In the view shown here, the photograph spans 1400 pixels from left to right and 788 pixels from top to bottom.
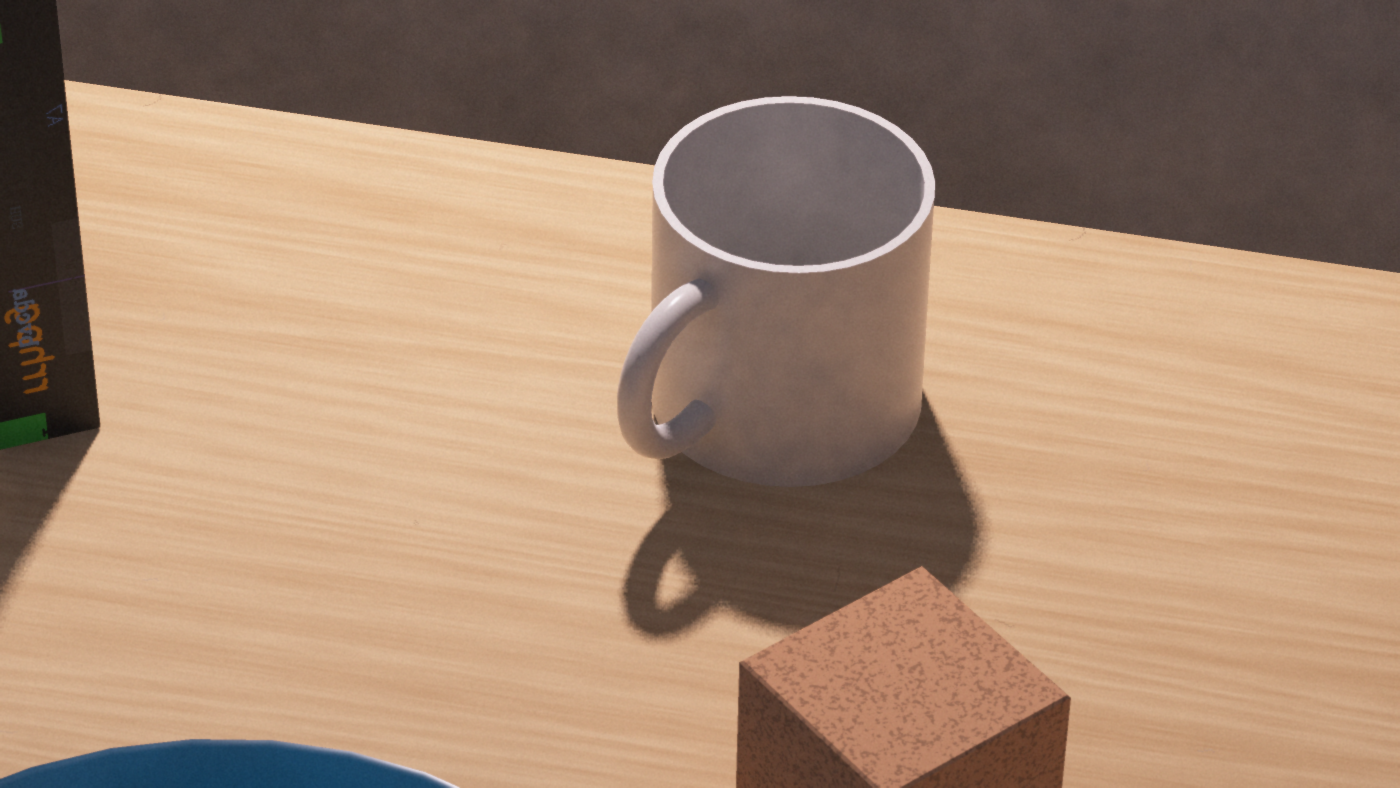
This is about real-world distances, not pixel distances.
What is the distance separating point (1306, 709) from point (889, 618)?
149mm

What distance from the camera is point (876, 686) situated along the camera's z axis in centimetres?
111.8

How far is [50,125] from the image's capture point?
1222 mm

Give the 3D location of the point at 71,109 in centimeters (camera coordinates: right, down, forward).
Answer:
(-20.6, -9.3, 141.8)

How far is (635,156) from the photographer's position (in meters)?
1.763

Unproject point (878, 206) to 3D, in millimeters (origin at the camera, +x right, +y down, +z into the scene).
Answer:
(54, -56, 1302)

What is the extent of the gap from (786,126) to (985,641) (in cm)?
22.5

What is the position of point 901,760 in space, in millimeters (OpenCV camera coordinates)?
(51, 93, 1098)

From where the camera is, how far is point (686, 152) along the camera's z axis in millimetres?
1282

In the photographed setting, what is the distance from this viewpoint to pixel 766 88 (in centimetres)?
172.6

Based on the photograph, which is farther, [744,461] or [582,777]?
[744,461]

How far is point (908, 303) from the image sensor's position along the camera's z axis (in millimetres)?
1261

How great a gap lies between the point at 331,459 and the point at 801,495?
0.461 ft

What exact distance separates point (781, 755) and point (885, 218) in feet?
0.760

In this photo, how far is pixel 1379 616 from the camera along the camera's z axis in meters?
1.247

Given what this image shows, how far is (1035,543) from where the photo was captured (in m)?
1.268

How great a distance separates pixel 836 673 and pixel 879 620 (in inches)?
0.90

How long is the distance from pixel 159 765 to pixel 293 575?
103 millimetres

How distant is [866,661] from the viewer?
1.125 m
